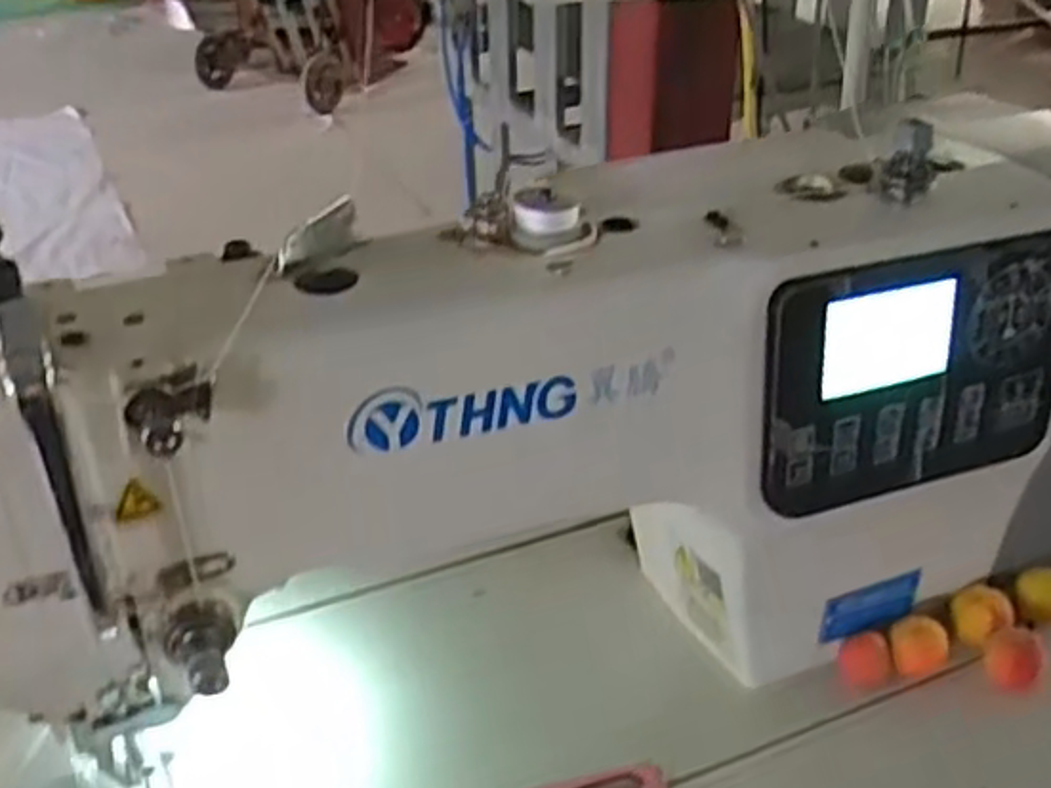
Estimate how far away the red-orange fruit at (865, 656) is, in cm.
54.0
